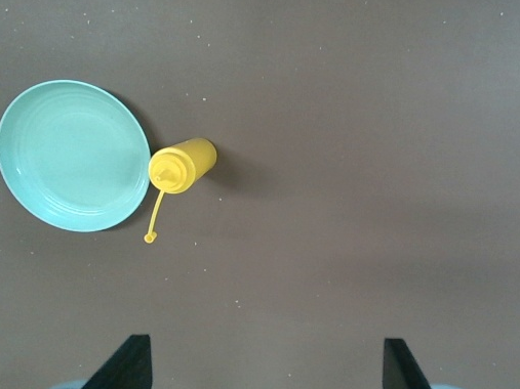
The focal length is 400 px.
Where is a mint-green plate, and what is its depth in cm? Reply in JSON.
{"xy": [74, 154], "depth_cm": 52.9}
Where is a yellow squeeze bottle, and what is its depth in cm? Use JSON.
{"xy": [182, 164], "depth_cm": 38.8}
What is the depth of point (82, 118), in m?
0.52
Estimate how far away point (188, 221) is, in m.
0.56
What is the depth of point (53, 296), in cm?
58.7
